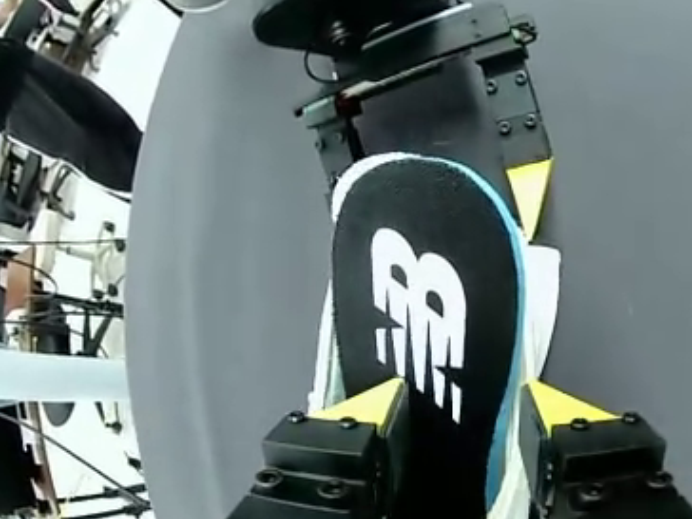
the point at (x=164, y=379) depth estimate	33 centimeters
the point at (x=483, y=94) depth estimate	22 centimeters
the dark insole near (x=421, y=301) depth estimate	11 centimeters
the point at (x=537, y=422) depth estimate	9 centimeters
the point at (x=274, y=160) depth estimate	30 centimeters
